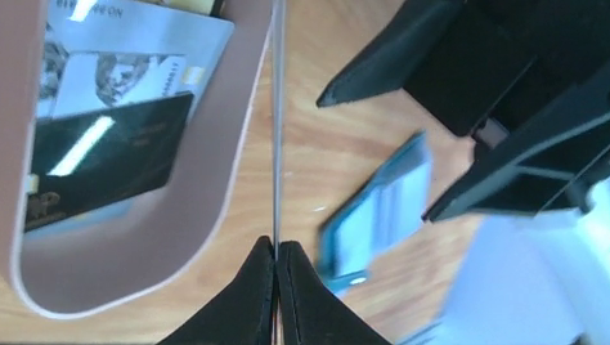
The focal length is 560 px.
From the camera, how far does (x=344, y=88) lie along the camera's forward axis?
0.216m

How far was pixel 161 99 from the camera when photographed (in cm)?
22.5

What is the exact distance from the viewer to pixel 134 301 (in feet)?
0.987

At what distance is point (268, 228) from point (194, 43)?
188 mm

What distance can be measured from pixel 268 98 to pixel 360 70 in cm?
11.2

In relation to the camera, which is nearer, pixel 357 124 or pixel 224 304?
pixel 224 304

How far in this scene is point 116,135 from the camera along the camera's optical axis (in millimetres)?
218

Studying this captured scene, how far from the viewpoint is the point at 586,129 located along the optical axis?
206 millimetres

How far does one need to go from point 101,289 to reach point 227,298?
0.480ft

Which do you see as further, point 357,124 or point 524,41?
point 357,124

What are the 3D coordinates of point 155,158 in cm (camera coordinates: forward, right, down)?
(24.6, -6.7, -0.6)

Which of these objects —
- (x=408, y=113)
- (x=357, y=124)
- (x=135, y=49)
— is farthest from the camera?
(x=408, y=113)

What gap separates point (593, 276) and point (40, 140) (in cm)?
34.5

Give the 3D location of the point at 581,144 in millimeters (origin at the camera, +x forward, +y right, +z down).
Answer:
(227, 111, -11)

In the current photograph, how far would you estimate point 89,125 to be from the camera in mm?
204

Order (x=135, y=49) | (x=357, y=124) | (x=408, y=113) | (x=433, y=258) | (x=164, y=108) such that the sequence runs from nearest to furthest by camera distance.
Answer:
(x=135, y=49), (x=164, y=108), (x=357, y=124), (x=408, y=113), (x=433, y=258)

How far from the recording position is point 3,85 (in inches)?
6.26

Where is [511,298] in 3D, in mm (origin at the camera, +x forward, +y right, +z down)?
(977, 356, 217)

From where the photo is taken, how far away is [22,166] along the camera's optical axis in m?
0.158

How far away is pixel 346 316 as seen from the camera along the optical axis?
86 millimetres

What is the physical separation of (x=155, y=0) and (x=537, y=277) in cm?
91.4

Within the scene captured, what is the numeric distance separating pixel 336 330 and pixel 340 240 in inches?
15.21

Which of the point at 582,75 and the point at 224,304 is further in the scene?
the point at 582,75
